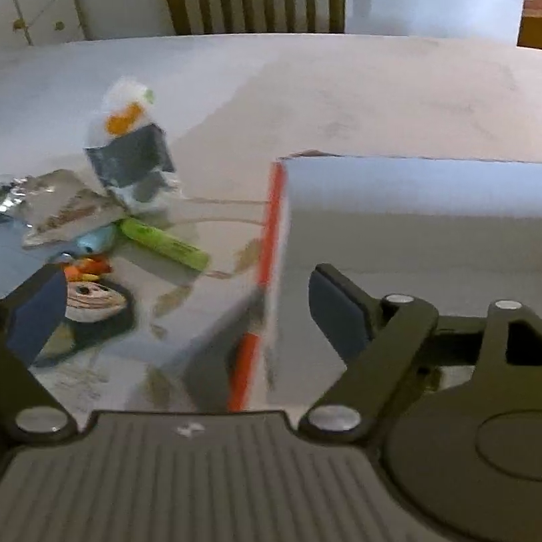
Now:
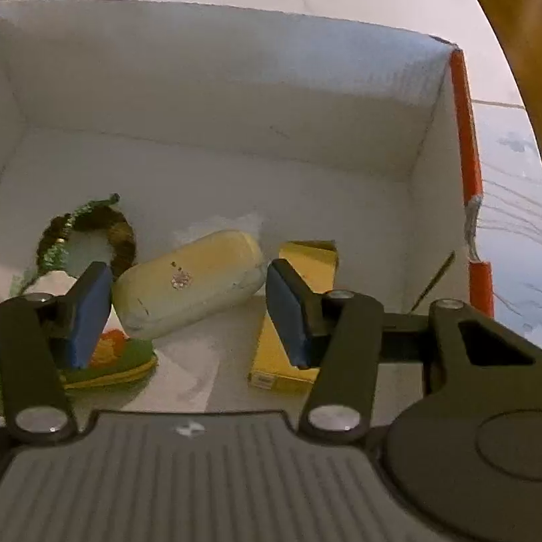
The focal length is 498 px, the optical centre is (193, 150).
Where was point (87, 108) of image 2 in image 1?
[360, 251]
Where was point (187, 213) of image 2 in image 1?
hidden
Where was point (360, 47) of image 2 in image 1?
out of view
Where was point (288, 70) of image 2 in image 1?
out of view
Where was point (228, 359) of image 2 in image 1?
hidden
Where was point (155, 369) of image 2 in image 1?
hidden
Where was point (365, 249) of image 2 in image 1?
out of view
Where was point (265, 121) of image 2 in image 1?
[515, 246]
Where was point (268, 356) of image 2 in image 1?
out of view
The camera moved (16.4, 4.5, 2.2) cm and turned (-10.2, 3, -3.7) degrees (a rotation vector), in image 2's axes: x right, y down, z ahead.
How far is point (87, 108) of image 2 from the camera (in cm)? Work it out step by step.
In image 1: (360, 251)
Lens distortion: too large to triangulate
Estimated depth ≈ 31.7 cm
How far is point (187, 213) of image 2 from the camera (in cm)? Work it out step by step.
In image 1: hidden, so can't triangulate
Estimated depth ≈ 28.9 cm
